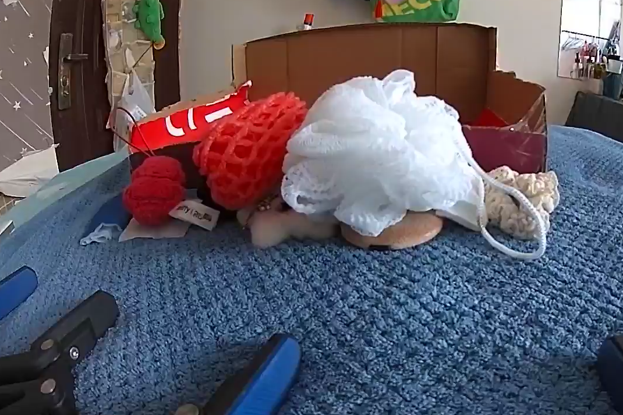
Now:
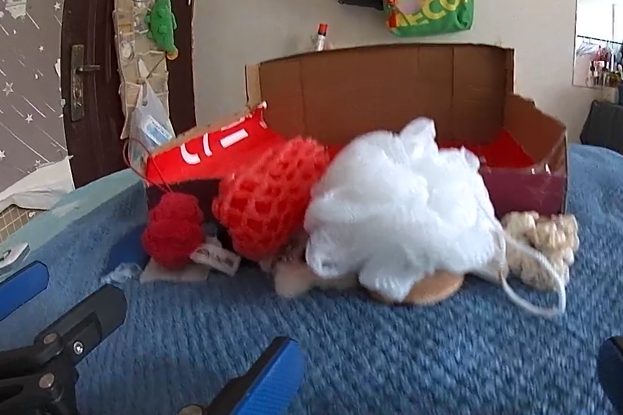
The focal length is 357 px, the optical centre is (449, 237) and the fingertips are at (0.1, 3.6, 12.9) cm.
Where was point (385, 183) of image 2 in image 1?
[363, 118]
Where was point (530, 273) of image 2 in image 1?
[509, 220]
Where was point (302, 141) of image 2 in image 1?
[284, 96]
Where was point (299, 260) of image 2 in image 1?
[276, 208]
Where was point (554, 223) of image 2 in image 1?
[534, 175]
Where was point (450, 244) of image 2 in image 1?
[427, 176]
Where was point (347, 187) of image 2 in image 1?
[326, 121]
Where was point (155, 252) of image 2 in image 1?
[135, 209]
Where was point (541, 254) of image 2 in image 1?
[519, 192]
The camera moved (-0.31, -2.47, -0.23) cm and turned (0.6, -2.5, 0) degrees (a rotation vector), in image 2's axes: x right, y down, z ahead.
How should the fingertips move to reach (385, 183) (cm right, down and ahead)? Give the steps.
Match in image 1: (363, 118)
Lens distortion: too large to triangulate
Depth by eye ≈ 14.0 cm
Right of the camera = (x - centre x) * depth / focal length = (385 - 449) * 14.0 / 357 = -2.5 cm
Down from the camera = (y - centre y) * depth / focal length = (183 - 237) * 14.0 / 357 = -2.1 cm
From the fingertips = (right, down, depth) - fingertips = (-2.5, -2.1, 14.0) - (0.1, 3.6, 12.9) = (-2.6, -5.7, 1.1) cm
If I closed now, would that point be between the fingertips? no
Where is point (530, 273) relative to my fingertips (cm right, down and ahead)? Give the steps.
Match in image 1: (509, 220)
Lens distortion: small
Corrected for the turn = (509, 220) rotated by (-0.6, 2.5, 0) degrees = (525, 224)
Shift in y = 224 - 273 = -49 px
Pixels from centre = 224 - 237 = -13 px
Depth = (focal length * move down - pixels from centre * move ahead) / shift = (357 * (-2.47) - (-13) * (-0.23)) / (-49) = (-881.79 - 2.99) / (-49) = -884.78 / (-49) = 18.1 cm
Right of the camera = (x - centre x) * depth / focal length = (530 - 449) * 18.1 / 357 = 4.1 cm
Down from the camera = (y - centre y) * depth / focal length = (273 - 237) * 18.1 / 357 = 1.8 cm
From the fingertips = (right, down, depth) - fingertips = (4.1, 1.8, 18.1) - (0.1, 3.6, 12.9) = (4.0, -1.8, 5.2) cm
If I closed now, would that point be between the fingertips? no
